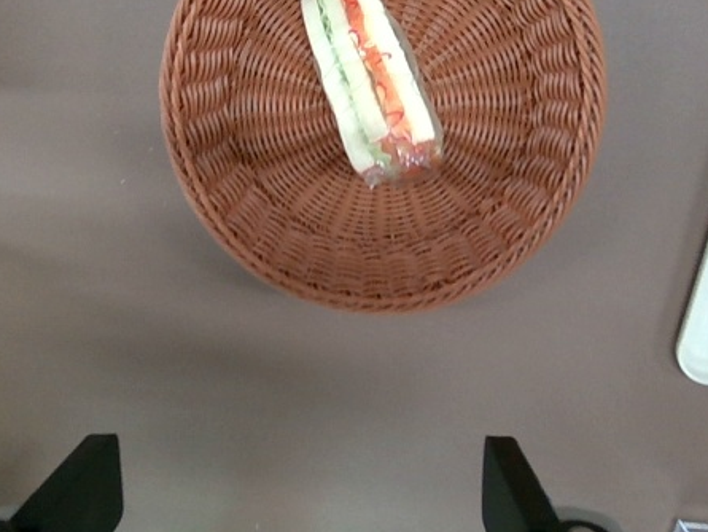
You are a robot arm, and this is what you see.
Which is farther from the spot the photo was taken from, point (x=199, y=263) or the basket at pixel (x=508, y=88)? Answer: Point (x=199, y=263)
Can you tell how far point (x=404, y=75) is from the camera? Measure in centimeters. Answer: 34.7 centimeters
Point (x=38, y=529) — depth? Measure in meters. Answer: 0.113 meters
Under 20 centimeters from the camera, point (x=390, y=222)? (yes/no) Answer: No
